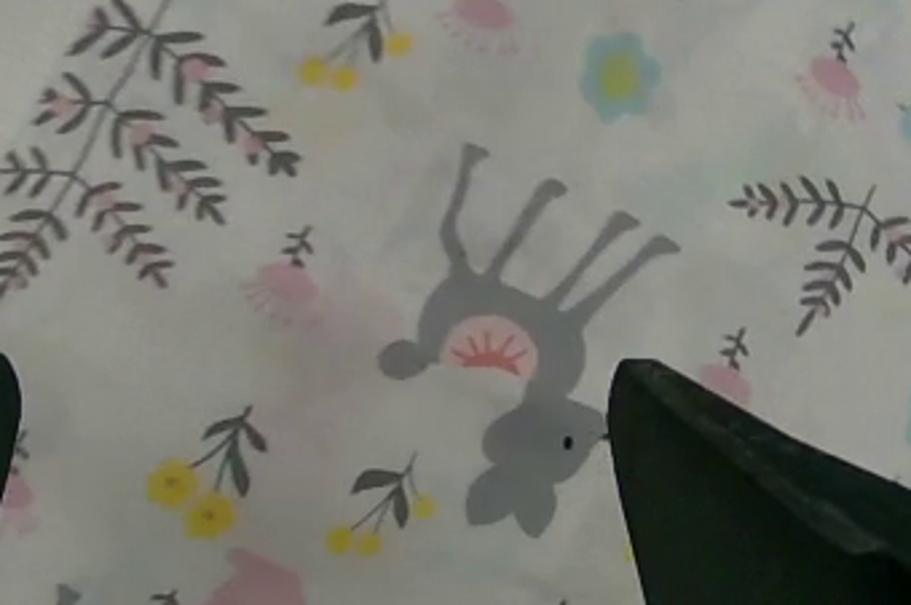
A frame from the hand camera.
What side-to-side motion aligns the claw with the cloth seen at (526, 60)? 2.3 in right
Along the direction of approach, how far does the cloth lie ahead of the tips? 6.4 in
